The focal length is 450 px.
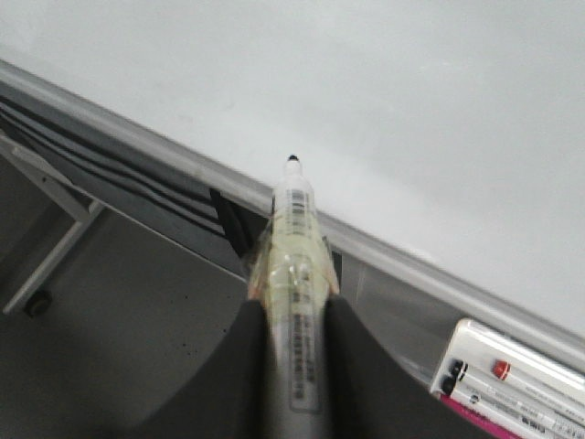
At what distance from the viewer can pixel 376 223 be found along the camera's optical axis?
27.3 centimetres

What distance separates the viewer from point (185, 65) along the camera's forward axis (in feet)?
0.946

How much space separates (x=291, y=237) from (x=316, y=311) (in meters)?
0.026

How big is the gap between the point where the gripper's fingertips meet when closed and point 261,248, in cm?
2.7

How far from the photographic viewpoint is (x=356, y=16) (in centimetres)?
22.4

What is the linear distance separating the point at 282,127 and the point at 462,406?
0.273 m

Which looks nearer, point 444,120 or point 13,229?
point 444,120

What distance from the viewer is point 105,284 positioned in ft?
3.857

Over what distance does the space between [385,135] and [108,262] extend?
1.121m

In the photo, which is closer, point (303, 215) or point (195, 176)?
point (303, 215)

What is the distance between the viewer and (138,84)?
315 mm

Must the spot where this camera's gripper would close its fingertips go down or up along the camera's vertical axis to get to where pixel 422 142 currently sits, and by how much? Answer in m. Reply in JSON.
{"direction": "up", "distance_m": 0.067}

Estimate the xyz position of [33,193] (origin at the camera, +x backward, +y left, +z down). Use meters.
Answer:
(-1.099, 0.640, -0.040)

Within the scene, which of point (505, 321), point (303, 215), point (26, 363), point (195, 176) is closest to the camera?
point (303, 215)

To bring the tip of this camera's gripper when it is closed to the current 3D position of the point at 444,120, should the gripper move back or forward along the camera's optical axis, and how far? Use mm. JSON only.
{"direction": "forward", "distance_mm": 109}

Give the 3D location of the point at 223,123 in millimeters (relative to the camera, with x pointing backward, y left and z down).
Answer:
(-295, 48, -57)

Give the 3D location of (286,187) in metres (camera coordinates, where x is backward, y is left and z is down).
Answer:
(-0.145, 0.003, -0.007)

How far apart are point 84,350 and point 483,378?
1012mm

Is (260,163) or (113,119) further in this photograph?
(113,119)

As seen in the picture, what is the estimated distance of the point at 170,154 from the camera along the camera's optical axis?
32.6 centimetres

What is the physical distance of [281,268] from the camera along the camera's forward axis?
4.48 inches

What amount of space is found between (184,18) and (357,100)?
0.119 m

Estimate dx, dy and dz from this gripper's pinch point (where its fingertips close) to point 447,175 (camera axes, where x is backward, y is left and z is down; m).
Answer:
(-0.121, -0.079, -0.050)

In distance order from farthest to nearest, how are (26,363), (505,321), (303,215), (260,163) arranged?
(26,363), (260,163), (505,321), (303,215)

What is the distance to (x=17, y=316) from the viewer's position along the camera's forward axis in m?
1.155

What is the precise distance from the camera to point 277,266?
11.5 cm

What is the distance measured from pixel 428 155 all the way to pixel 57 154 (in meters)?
0.548
